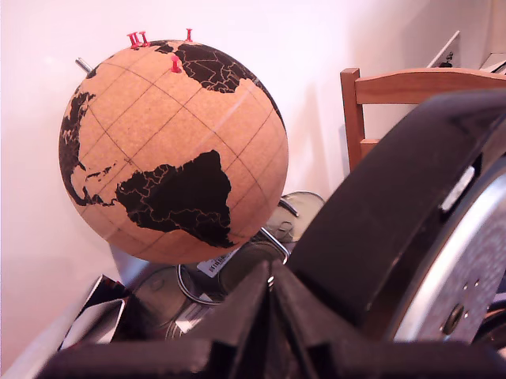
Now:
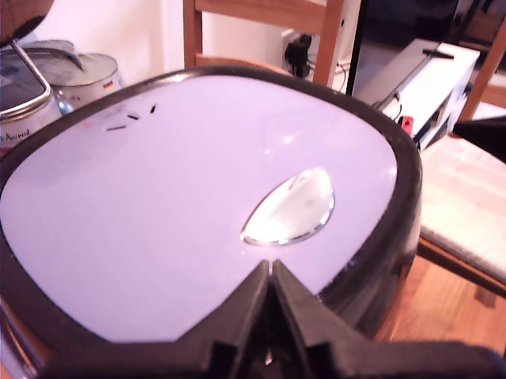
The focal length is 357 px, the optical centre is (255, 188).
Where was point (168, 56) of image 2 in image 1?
[328, 149]
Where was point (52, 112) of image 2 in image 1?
hidden
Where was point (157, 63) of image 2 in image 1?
[320, 155]
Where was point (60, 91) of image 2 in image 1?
[290, 248]
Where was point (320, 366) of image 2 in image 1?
on the gripper
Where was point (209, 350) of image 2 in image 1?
on the gripper
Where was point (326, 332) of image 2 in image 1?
on the gripper
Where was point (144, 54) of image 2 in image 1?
[310, 153]
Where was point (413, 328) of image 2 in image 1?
out of view
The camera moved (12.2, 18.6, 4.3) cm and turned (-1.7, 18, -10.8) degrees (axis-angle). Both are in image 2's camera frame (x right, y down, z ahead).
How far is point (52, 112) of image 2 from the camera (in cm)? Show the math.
In image 1: hidden, so can't triangulate
Depth ≈ 44.4 cm
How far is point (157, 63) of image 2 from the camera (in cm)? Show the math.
In image 1: (320, 155)
Lens distortion: small
Without the rotation = (320, 155) rotated by (1.7, -18, 10.8) degrees = (214, 147)
Disparity in y = 147 - 63 = 84 px
Pixels from centre = 147 - 188 = -41 px
Depth = (focal length × move down - pixels from centre × move ahead) / disparity = (357 × 18.6 - (-41) × 4.3) / 84 = (6640.2 - (-176.3)) / 84 = 6816.5 / 84 = 81.1 cm
